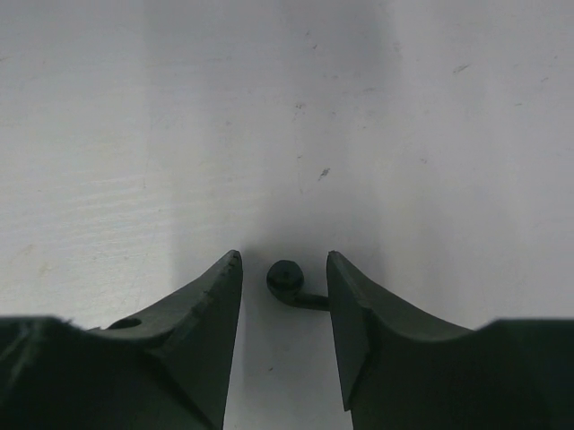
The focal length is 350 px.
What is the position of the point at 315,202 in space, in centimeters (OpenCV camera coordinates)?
(1.2, -0.7, 15.7)

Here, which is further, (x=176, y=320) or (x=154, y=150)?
(x=154, y=150)

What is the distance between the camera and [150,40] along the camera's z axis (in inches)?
6.56

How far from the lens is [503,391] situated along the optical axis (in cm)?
3.5

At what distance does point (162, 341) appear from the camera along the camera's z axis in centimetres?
5.7

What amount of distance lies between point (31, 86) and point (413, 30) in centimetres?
18.6

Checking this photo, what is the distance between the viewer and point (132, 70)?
0.536ft

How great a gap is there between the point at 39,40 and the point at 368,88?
0.517ft

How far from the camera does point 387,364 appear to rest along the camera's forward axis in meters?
0.062

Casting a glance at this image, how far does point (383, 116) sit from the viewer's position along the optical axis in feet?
0.547

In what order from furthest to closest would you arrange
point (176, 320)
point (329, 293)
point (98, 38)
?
point (98, 38) > point (329, 293) > point (176, 320)

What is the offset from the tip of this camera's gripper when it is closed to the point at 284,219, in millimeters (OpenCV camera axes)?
(0, -17, 6)

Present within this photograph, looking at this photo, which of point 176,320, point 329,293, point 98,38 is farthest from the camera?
point 98,38

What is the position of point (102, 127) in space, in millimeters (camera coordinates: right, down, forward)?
(-84, -41, 158)

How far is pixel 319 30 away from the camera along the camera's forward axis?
0.173 metres

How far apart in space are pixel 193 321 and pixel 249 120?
0.109 metres

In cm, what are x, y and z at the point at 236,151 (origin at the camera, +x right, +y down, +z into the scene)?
(-2.4, -3.0, 15.9)

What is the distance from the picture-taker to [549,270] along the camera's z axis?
0.158 metres

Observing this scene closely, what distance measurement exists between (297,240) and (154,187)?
0.067 meters

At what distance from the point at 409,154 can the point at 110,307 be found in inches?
5.85

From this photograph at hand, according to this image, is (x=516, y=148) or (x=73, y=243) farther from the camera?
(x=516, y=148)

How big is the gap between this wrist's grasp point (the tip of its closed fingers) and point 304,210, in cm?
2.3

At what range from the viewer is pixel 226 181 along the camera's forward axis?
15.7 centimetres

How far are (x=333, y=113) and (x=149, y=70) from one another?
0.089 m

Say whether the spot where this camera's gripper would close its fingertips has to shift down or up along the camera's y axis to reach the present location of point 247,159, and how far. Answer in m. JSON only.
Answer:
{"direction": "up", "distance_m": 0.044}

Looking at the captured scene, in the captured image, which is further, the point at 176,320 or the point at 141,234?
the point at 141,234

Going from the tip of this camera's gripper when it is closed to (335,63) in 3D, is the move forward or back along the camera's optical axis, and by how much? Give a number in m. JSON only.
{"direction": "forward", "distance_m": 0.021}
